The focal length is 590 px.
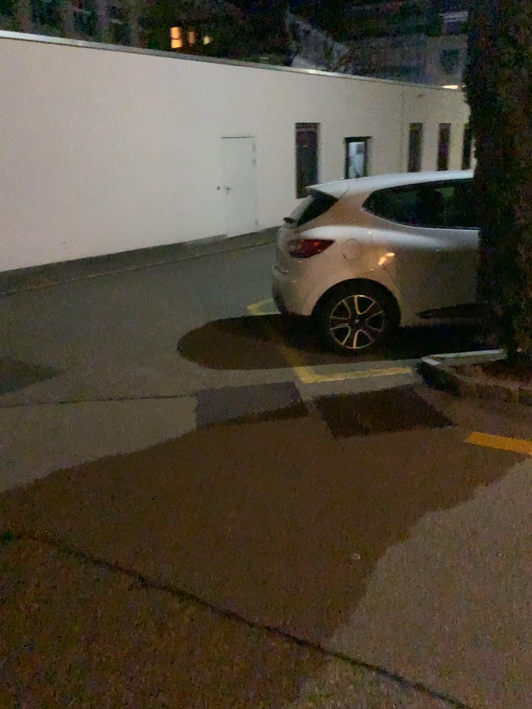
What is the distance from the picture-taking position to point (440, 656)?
1802 millimetres

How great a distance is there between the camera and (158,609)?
82.1 inches

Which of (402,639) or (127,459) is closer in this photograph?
(402,639)

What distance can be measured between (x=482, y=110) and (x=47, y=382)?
3.52 metres

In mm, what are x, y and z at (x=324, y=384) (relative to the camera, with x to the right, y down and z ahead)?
(416, 268, 4133)

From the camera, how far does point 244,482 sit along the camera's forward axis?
9.57 feet

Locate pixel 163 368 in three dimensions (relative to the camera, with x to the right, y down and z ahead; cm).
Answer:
(-81, 17, 470)

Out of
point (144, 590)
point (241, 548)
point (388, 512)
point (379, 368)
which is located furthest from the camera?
point (379, 368)

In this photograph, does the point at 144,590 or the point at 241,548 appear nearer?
the point at 144,590

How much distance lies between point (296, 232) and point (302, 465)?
232 cm

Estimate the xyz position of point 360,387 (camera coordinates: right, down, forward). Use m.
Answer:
(0.66, 0.28, 4.05)

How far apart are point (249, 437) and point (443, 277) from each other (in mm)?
2243

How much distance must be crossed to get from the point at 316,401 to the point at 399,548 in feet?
5.26

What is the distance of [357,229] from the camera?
4652mm

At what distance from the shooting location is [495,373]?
3859 millimetres

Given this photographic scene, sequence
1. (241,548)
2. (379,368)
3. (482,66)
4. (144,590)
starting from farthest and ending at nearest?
(379,368) → (482,66) → (241,548) → (144,590)

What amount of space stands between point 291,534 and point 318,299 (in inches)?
98.6

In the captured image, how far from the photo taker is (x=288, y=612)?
203cm

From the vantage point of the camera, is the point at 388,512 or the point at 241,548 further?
the point at 388,512

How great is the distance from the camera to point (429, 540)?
2.36m

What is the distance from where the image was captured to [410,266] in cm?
462

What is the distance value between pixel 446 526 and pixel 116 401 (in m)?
2.44

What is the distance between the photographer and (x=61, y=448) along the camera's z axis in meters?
3.43
